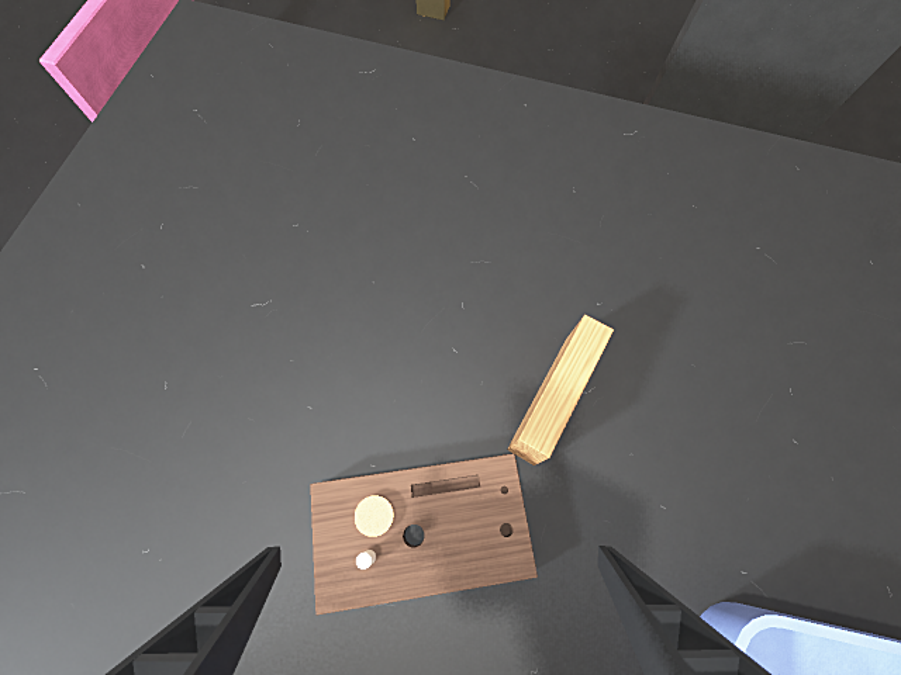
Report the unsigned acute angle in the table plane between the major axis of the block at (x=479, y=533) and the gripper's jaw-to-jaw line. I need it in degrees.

Roughly 8 deg

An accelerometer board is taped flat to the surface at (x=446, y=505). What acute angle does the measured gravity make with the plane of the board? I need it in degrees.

Roughly 90 deg

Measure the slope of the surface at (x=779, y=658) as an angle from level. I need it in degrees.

Roughly 0 deg

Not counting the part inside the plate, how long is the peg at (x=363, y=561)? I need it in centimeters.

Roughly 3.0 centimeters

